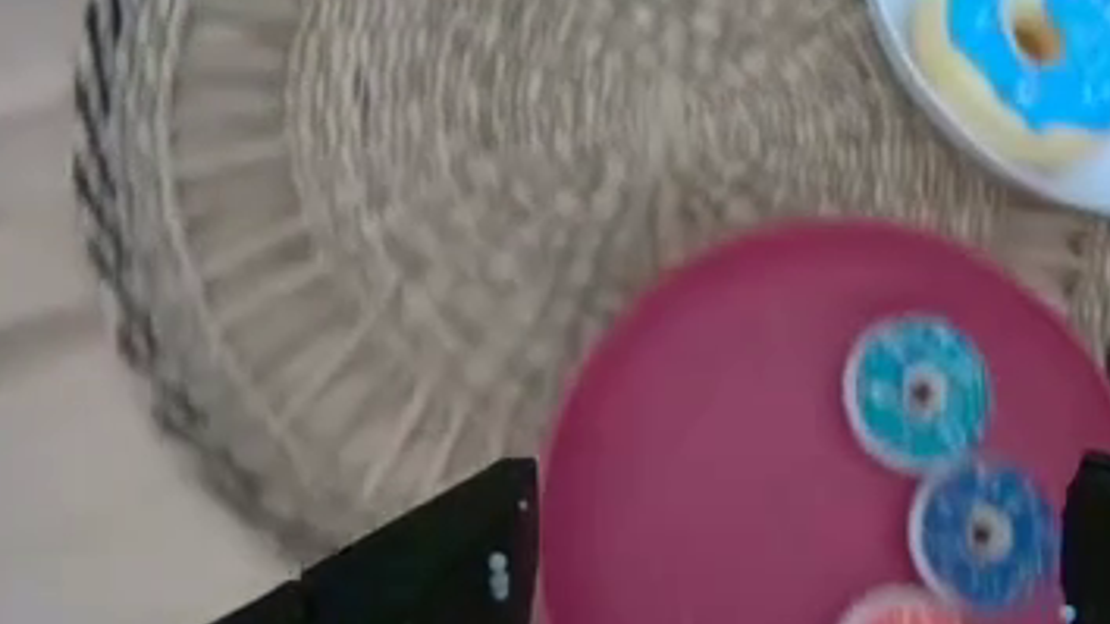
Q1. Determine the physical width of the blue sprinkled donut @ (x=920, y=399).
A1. About 4.7 cm

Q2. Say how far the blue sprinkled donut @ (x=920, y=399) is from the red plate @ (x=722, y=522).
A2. About 7.5 cm

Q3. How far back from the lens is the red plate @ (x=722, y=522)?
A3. About 31.7 cm

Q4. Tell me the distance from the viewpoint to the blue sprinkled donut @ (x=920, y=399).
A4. About 32.7 cm

